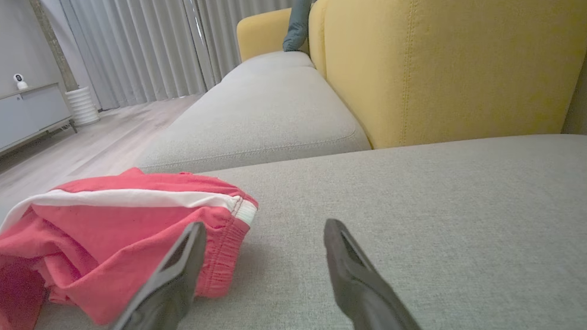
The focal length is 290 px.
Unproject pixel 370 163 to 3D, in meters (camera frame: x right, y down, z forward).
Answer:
(0.096, -0.001, 0.387)

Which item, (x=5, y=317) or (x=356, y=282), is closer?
(x=356, y=282)

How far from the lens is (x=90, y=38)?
3444 millimetres

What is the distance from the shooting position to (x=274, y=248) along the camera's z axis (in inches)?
9.57

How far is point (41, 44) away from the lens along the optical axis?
2.858 meters

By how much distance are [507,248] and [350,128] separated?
1.527ft

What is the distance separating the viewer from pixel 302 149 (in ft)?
2.032

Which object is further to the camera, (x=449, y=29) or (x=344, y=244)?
(x=449, y=29)

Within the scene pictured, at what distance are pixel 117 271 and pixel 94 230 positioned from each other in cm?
4.0

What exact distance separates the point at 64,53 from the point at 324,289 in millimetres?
4081

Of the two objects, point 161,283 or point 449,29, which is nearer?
point 161,283

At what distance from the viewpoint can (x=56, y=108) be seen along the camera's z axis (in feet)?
8.358

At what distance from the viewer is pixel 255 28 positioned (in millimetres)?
2639

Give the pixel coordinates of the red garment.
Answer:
(117, 237)

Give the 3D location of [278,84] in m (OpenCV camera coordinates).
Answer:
(-0.057, -0.283, 1.090)

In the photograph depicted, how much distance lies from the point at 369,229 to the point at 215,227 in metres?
0.136

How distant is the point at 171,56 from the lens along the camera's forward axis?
3.571 m

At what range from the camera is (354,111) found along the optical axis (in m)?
0.828
